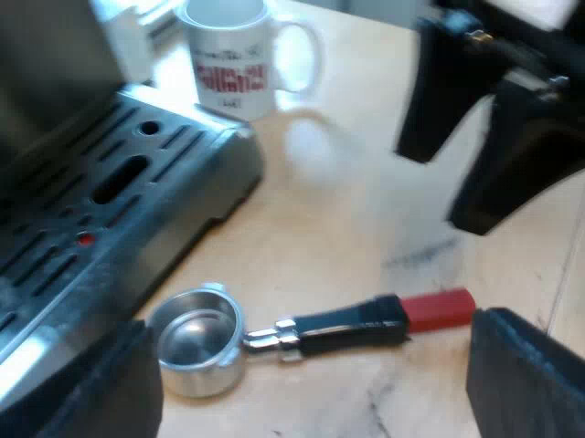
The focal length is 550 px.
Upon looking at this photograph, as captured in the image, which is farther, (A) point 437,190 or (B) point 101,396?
(A) point 437,190

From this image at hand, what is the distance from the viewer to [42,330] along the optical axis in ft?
1.009

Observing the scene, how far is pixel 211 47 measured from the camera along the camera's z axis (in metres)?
0.468

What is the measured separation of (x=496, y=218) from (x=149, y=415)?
0.195 meters

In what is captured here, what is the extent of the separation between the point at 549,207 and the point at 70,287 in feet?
1.190

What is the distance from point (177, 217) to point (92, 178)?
69 mm

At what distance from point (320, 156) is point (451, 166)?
11.4 centimetres

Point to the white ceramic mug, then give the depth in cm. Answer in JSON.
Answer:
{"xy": [239, 64], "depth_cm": 47.8}

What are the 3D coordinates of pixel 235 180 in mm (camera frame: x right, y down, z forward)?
(-49, -41, 424)

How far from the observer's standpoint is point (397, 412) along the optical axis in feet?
1.098

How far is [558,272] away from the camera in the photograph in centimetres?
40.7

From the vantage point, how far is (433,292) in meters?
0.394

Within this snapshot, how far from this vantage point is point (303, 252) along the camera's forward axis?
0.418 m

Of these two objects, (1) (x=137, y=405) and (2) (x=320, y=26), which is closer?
(1) (x=137, y=405)

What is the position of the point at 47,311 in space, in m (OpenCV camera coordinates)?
(-0.142, 0.044, 0.315)

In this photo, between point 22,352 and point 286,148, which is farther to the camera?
point 286,148

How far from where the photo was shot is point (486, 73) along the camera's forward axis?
0.255m

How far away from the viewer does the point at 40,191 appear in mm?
380

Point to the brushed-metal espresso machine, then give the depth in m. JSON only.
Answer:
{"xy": [233, 178], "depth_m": 0.422}
